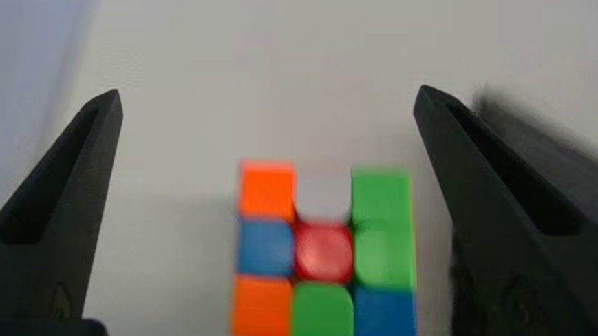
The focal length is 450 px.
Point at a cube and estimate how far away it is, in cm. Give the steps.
Pixel: (323, 318)
Opposite edges: (293, 312), (353, 318)
Apparent size = sqrt((353 - 293)**2 + (318 - 312)**2) = 60 px
Real size ~ 1.8 cm
Distance from the camera = focal length * real size / apparent size = 450 * 1.8 / 60 = 13.5 cm
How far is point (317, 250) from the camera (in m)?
0.143
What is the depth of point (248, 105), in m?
0.231
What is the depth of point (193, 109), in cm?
23.4
